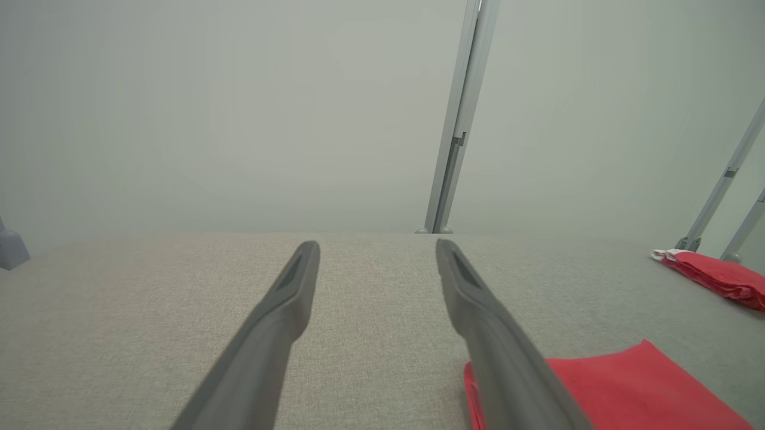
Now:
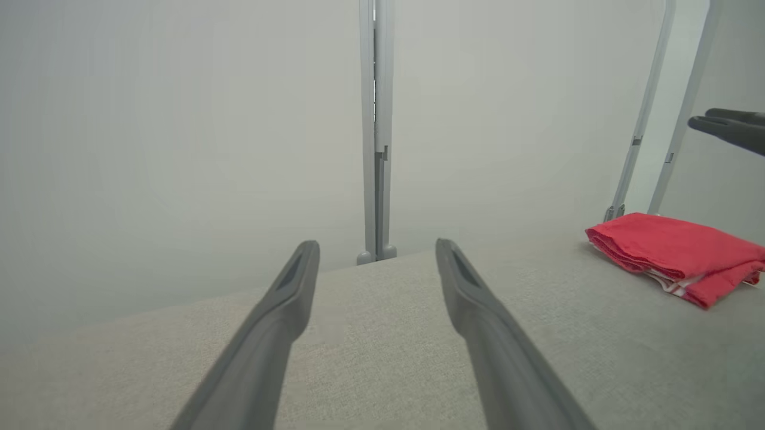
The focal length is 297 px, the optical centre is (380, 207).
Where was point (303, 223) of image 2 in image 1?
[376, 189]
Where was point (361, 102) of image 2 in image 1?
[450, 87]
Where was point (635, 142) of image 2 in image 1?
[727, 173]
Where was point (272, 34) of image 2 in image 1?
[385, 15]
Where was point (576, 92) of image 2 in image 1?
[672, 110]
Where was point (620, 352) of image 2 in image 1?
[658, 343]
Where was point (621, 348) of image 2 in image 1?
[661, 341]
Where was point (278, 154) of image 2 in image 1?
[368, 123]
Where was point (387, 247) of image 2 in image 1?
[444, 228]
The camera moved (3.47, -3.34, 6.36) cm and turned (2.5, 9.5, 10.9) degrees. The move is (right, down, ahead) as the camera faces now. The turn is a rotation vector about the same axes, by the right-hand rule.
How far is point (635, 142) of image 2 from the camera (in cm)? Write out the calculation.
Match in image 1: (727, 173)
Lens distortion: too large to triangulate
Depth ≈ 95.0 cm
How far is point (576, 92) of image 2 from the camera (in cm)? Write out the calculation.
Match in image 1: (672, 110)
Lens distortion: too large to triangulate
Depth ≈ 81.2 cm
